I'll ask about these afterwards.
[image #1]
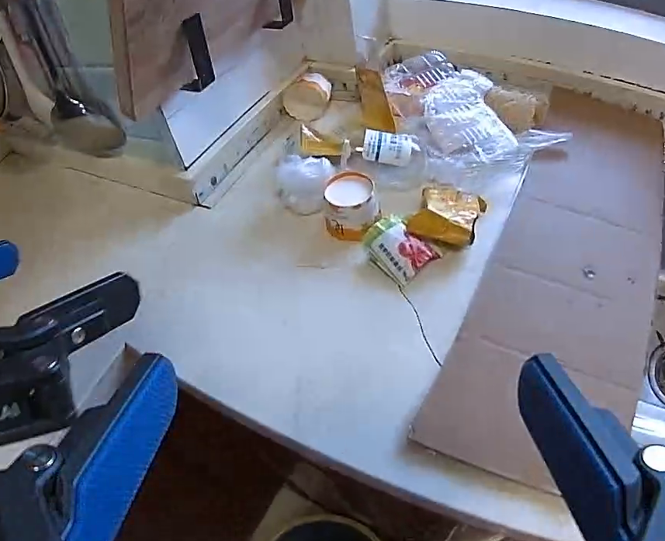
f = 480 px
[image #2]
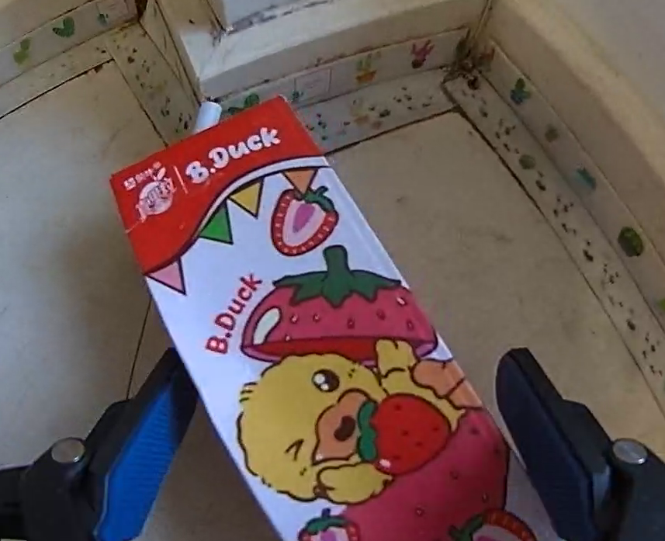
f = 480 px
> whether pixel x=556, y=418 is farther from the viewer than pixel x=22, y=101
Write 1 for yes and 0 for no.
0
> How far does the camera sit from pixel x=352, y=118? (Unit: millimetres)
157 mm
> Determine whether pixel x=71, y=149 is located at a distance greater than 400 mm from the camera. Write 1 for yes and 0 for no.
0
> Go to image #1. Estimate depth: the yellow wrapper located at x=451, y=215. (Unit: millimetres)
417 mm
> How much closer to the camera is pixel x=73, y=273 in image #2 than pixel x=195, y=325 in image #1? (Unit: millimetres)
281 mm
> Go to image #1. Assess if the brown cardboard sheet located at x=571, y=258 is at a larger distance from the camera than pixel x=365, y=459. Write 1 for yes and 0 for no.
1
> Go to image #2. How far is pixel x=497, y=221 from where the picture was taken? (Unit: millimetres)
156 mm
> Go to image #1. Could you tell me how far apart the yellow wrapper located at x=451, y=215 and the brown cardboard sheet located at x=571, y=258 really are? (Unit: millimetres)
121 mm
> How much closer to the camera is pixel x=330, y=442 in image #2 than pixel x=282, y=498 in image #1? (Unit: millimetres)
893 mm
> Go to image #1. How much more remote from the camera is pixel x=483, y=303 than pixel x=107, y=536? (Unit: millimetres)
308 mm
